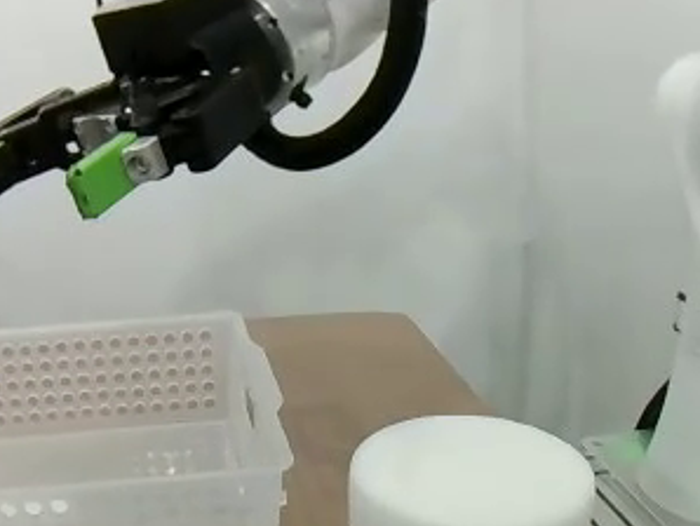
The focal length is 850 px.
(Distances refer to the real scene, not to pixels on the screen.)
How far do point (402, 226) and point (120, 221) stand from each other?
487 mm

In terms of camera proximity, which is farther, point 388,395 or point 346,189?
point 346,189

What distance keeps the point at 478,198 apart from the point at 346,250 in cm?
25.9

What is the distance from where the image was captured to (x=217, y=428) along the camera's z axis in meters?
0.551

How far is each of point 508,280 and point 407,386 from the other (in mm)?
1004

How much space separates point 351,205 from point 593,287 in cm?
47.8

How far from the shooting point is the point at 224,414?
55.5 cm

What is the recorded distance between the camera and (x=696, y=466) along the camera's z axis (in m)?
0.672

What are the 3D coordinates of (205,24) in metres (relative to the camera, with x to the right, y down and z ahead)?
(-0.071, -0.120, 0.412)

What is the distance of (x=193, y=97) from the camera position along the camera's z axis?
36.9cm

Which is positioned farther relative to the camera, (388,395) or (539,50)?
(539,50)

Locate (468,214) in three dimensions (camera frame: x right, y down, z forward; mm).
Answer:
(214, -89, 1532)

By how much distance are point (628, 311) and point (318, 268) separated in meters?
0.579

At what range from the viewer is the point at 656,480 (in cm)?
70.2

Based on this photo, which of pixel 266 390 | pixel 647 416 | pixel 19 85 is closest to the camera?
pixel 266 390

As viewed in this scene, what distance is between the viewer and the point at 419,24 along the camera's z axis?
43.0cm

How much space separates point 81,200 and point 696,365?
1.763 ft

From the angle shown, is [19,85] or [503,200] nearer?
[19,85]

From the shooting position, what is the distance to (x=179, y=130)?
1.148ft

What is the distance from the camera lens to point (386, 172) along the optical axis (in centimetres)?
146.9

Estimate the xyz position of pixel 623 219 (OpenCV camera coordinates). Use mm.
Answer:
(492, -85, 1485)

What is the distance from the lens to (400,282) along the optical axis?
5.010ft

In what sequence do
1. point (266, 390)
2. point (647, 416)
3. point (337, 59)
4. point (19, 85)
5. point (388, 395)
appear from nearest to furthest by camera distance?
point (266, 390), point (337, 59), point (388, 395), point (647, 416), point (19, 85)
